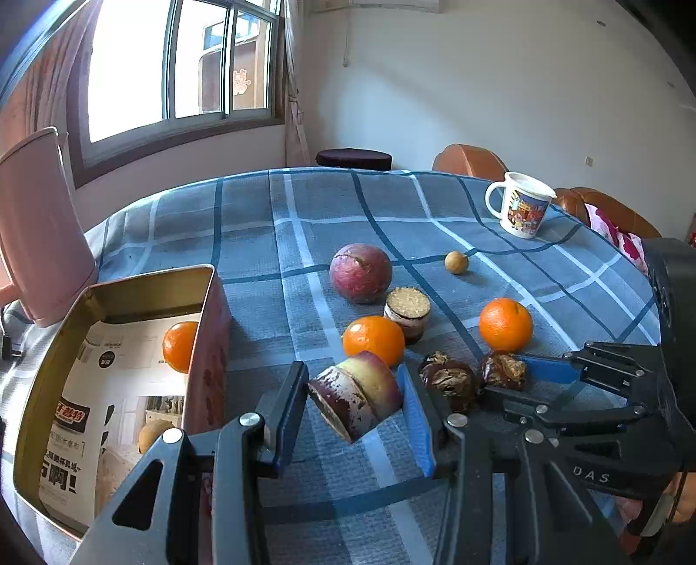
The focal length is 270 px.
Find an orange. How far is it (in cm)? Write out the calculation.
Pixel: (375, 334)
Edge pixels: (345, 331), (404, 346)
Span in pixels = √((404 − 345)² + (346 − 331)²) = 61 px
Actual span ≈ 4.0 cm
Depth = focal length × actual span / span in pixels = 270 × 4.0 / 61 = 17.7 cm
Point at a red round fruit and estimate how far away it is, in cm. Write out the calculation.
Pixel: (361, 269)
Edge pixels: (330, 265), (390, 281)
Span in pixels = √((390 − 330)² + (281 − 265)²) = 62 px
Actual span ≈ 5.0 cm
Depth = focal length × actual span / span in pixels = 270 × 5.0 / 62 = 21.8 cm
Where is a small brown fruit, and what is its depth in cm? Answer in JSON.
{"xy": [455, 261], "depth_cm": 26.8}
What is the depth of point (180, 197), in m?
0.312
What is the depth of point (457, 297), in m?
0.245
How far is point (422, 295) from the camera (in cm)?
19.7
